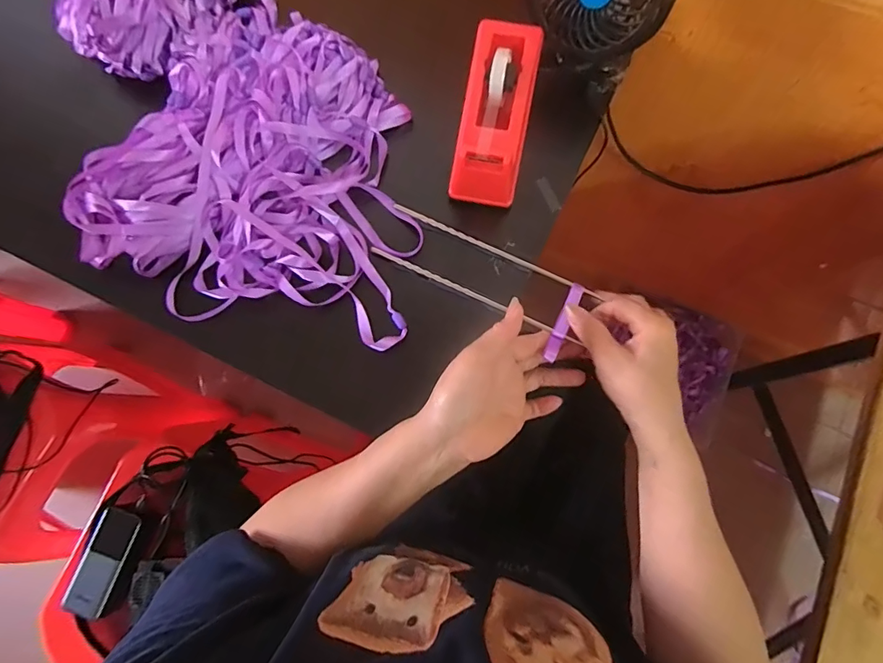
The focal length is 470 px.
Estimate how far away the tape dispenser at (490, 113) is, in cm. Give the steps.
Endpoints: (511, 22), (478, 203)
Real size ~ 16.8 cm
Size in the image = sqrt((511 - 478)**2 + (203 - 22)**2) = 184 px
Distance = focal length * real size / size in the image = 470 * 16.8 / 184 = 42.9 cm
